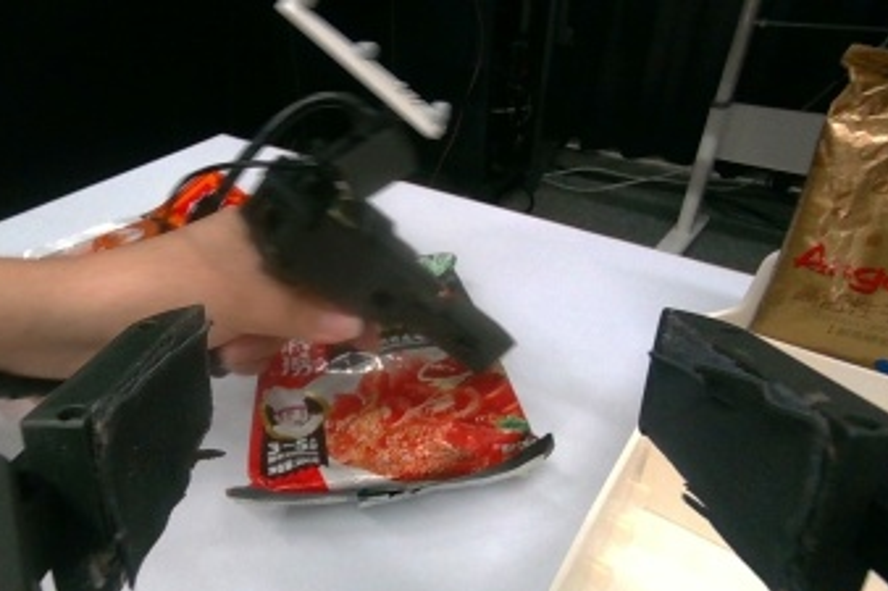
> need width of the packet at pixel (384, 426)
13.7 centimeters.
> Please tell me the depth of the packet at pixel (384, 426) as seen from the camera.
28.0 centimeters.
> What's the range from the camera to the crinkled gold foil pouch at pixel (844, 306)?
24.9 centimeters.
